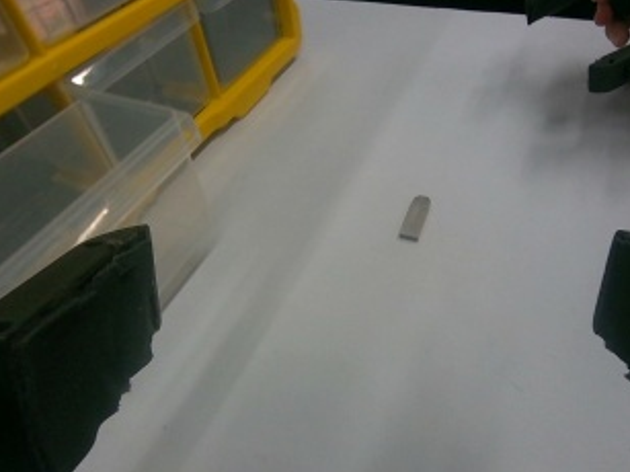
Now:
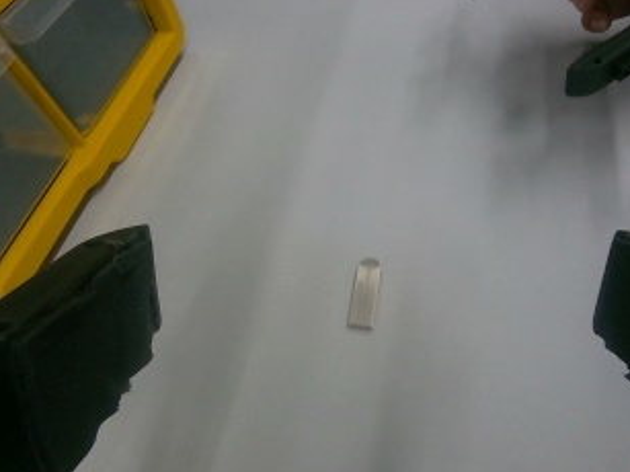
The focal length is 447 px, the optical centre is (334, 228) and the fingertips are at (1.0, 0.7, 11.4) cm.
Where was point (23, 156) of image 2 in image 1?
[174, 101]
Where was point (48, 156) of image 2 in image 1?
[192, 102]
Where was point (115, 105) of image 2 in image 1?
[245, 78]
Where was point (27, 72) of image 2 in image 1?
[201, 33]
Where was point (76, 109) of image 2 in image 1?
[222, 71]
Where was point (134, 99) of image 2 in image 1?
[257, 78]
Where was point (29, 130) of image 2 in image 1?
[184, 82]
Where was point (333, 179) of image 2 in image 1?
[401, 145]
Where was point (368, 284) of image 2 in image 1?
[419, 212]
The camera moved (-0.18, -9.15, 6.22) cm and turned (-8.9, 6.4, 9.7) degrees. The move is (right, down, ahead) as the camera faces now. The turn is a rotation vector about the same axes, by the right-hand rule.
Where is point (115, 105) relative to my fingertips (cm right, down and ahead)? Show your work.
In image 1: (245, 78)
Lens distortion: small
With the camera's turn undone = (245, 78) rotated by (8.9, -6.4, -9.7) degrees = (151, 13)
Parallax in y = 13 - 105 = -92 px
Pixels from centre = 13 - 228 = -215 px
Depth = (focal length * move down - pixels from centre * move ahead) / parallax = (447 * (-9.15) - (-215) * 6.22) / (-92) = (-4090.05 - (-1337.3)) / (-92) = -2752.75 / (-92) = 29.9 cm
Right of the camera ~ -14.8 cm
Down from the camera ~ -8.3 cm
Offset = (right, down, depth) - fingertips = (-14.8, -8.3, 29.9) - (1.0, 0.7, 11.4) = (-15.8, -9.0, 18.5) cm
Is that point where the fingertips would close? no
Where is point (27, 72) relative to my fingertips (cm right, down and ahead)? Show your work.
In image 1: (201, 33)
Lens distortion: small
With the camera's turn undone = (201, 33) rotated by (8.9, -6.4, -9.7) degrees = (88, -34)
Parallax in y = -34 - 72 = -106 px
Pixels from centre = -34 - 228 = -262 px
Depth = (focal length * move down - pixels from centre * move ahead) / parallax = (447 * (-9.15) - (-262) * 6.22) / (-106) = (-4090.05 - (-1629.64)) / (-106) = -2460.41 / (-106) = 23.2 cm
Right of the camera ~ -16.1 cm
Down from the camera ~ -8.2 cm
Offset = (right, down, depth) - fingertips = (-16.1, -8.2, 23.2) - (1.0, 0.7, 11.4) = (-17.1, -8.9, 11.8) cm
Is that point where the fingertips would close? no
